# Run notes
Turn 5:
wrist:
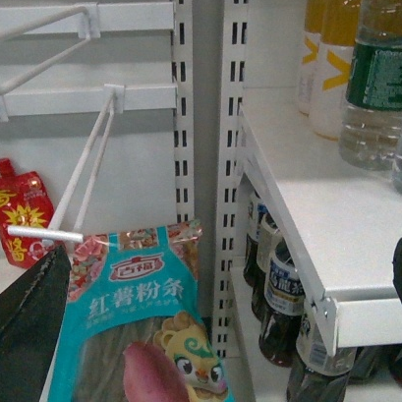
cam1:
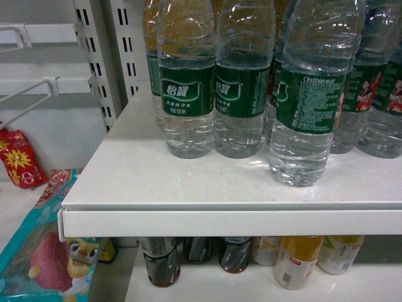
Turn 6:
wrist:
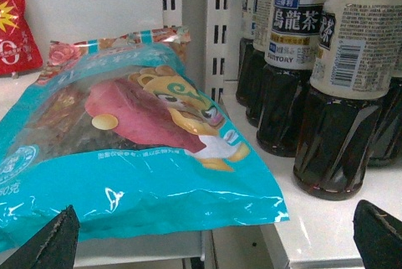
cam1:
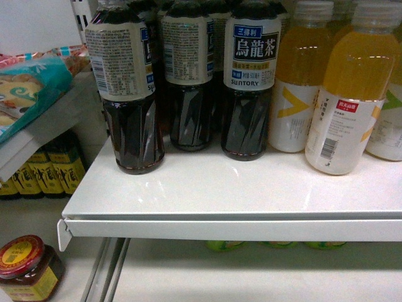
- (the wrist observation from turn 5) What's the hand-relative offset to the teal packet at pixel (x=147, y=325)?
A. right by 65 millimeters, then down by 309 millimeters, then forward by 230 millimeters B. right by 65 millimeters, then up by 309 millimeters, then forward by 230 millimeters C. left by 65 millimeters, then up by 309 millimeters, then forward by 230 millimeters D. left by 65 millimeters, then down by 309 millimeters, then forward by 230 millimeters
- D. left by 65 millimeters, then down by 309 millimeters, then forward by 230 millimeters
